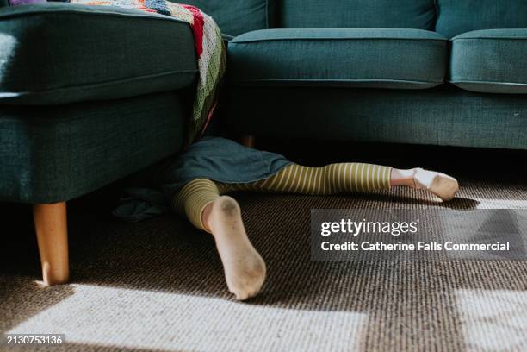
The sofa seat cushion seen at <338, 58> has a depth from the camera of 85.8 in.
